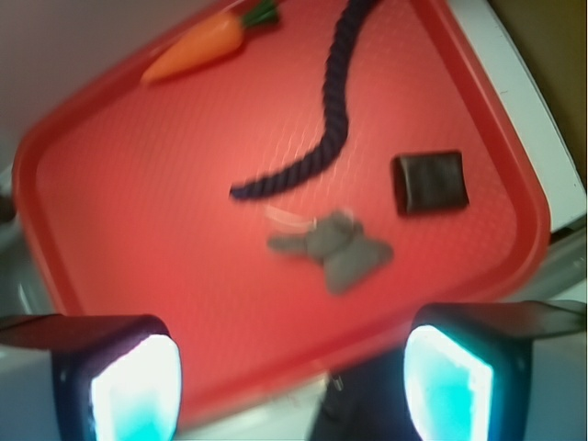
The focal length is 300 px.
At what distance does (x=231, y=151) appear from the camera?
0.828 feet

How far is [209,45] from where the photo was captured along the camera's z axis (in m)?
0.23

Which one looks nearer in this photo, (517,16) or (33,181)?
(517,16)

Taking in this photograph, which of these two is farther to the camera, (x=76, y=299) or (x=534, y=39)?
(x=76, y=299)

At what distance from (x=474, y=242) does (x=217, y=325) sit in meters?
0.22

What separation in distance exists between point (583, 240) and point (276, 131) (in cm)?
26.5

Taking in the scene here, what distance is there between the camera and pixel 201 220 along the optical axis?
0.26 m

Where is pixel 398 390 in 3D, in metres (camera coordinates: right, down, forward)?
(0.095, 0.133, 0.236)

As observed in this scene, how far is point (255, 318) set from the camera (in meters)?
0.26

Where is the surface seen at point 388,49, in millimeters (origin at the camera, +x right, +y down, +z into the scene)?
(86, -139, 231)

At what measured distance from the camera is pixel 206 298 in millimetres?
261

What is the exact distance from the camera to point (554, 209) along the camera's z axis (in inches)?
8.73

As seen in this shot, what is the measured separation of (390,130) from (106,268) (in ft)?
0.90

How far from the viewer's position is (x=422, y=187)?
0.22m

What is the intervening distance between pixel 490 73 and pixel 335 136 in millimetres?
133

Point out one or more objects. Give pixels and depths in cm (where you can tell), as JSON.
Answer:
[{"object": "red tray", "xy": [110, 230], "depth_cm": 27.2}, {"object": "black block", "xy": [430, 183], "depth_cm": 21.7}, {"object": "blue rope", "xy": [332, 138]}, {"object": "grey plush toy", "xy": [335, 247], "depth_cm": 21.7}]

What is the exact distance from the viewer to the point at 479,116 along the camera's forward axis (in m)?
0.22
